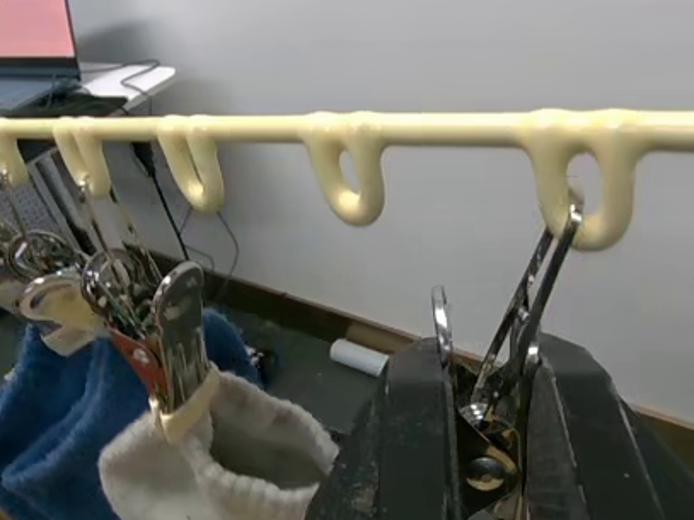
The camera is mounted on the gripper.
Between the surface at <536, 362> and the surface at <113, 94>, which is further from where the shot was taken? the surface at <113, 94>
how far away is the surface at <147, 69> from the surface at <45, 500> 105.7 cm
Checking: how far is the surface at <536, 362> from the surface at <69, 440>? 16.8 cm
